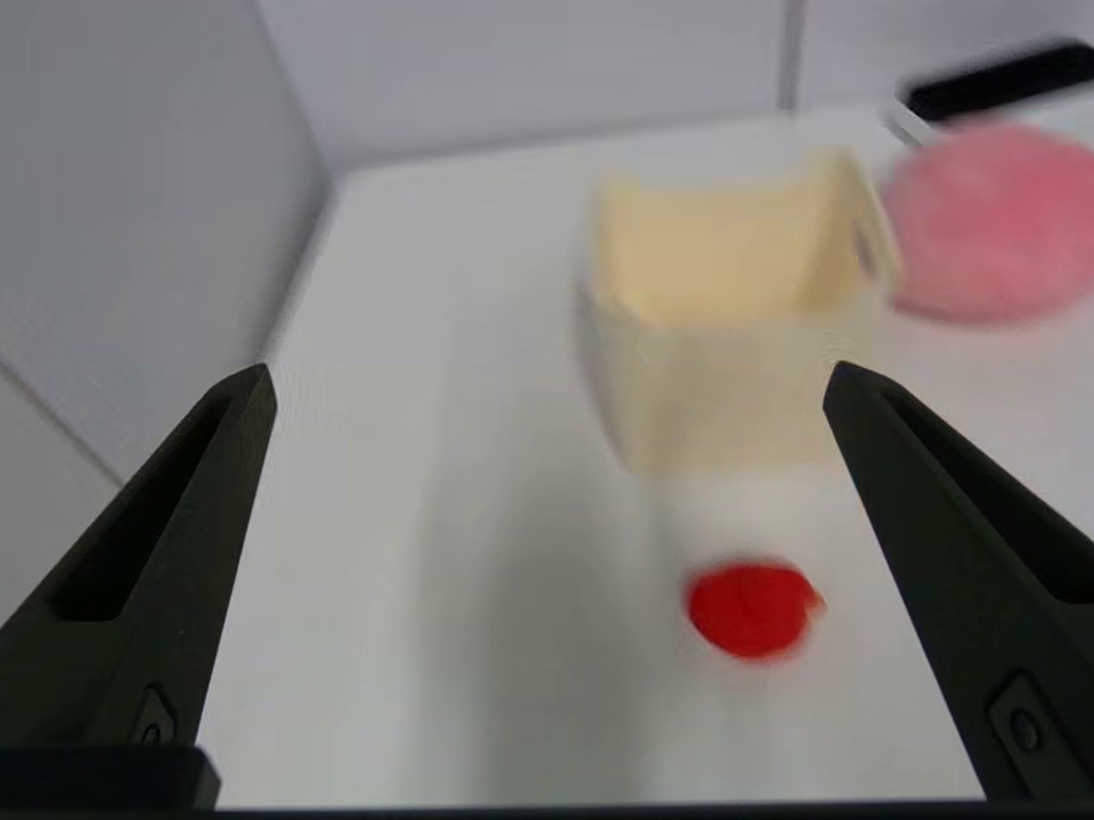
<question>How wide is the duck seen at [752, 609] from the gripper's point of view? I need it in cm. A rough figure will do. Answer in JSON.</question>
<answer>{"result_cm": 5}</answer>
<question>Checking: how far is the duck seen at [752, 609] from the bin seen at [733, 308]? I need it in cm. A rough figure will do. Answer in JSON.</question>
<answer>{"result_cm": 16}</answer>
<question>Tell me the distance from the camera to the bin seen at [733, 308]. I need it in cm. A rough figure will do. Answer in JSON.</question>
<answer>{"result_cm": 39}</answer>
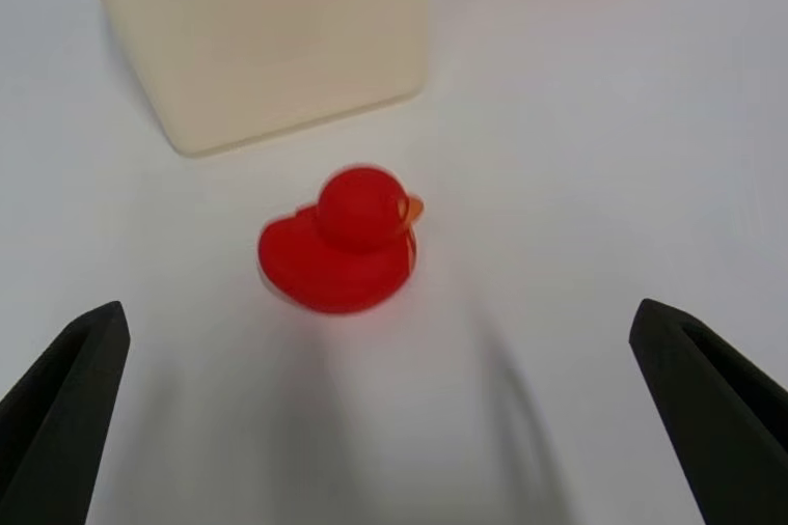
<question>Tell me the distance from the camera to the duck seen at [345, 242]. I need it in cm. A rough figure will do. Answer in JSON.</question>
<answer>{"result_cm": 21}</answer>
